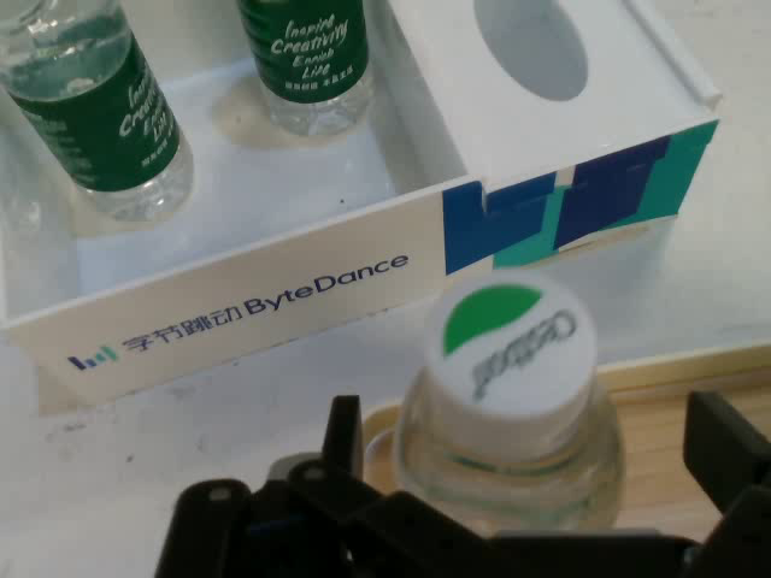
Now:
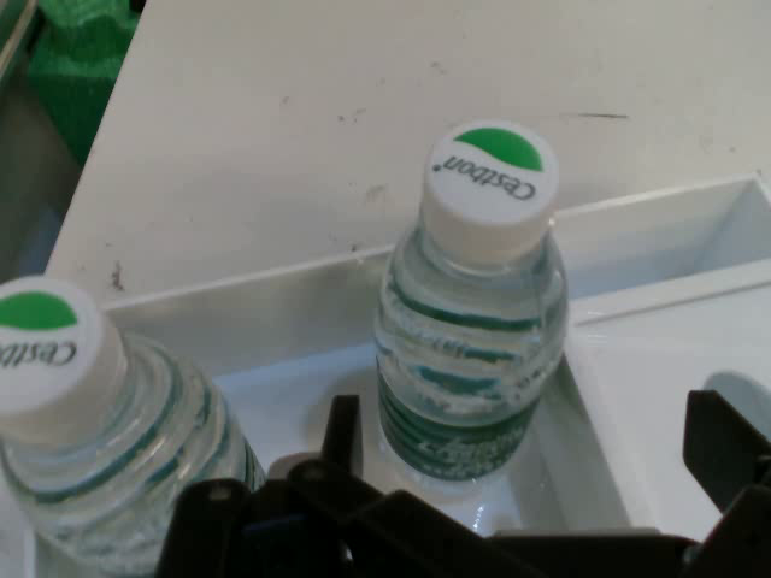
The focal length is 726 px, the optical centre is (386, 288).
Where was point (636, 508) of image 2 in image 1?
[417, 52]
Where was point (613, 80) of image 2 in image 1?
out of view
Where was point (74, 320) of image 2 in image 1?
out of view
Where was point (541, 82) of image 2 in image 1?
out of view
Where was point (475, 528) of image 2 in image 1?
[343, 158]
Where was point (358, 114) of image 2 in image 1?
out of view
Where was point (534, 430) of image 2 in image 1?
[388, 91]
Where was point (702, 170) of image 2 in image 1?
out of view
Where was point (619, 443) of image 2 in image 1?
[409, 20]
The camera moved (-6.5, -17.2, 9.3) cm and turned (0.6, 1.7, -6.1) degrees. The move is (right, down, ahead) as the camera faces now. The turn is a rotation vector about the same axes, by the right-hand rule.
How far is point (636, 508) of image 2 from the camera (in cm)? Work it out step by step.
Match in image 1: (417, 52)
Lens distortion: small
With the camera's turn undone = (417, 52) rotated by (-0.6, -1.7, 6.1) degrees = (420, 64)
Shift in y = 64 − 508 = -444 px
Pixels from centre = 64 − 288 = -224 px
Depth = (focal length × move down − pixels from centre × move ahead) ÷ shift = (726 × (-17.2) − (-224) × 9.3) ÷ (-444) = (-12487.2 − (-2083.2)) ÷ (-444) = -10404 ÷ (-444) = 23.4 cm
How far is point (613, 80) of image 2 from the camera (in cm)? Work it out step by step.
Match in image 1: out of view, so can't triangulate
Estimated depth ≈ 44.8 cm
